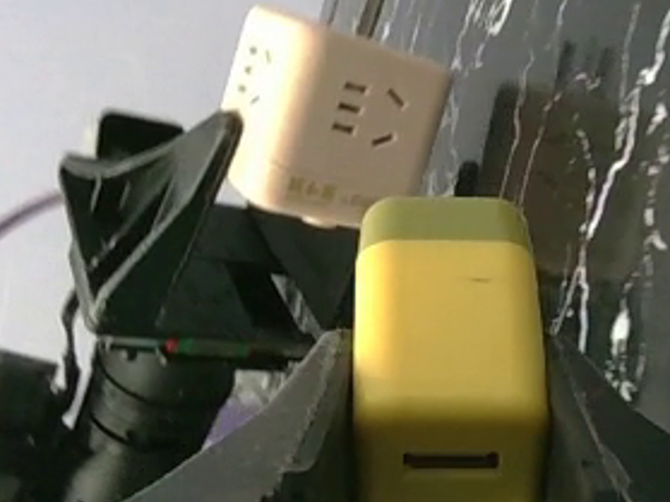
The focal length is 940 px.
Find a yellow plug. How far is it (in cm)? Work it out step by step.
Location: (447, 318)
Edges: (354, 387), (546, 387)
Apparent span = 546 - 354 = 192 px
Real span ≈ 2.5 cm
Distance = focal length * real span / apparent span = 940 * 2.5 / 192 = 12.2 cm
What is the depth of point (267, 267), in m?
0.392
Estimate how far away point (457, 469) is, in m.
0.123
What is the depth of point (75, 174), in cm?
35.7
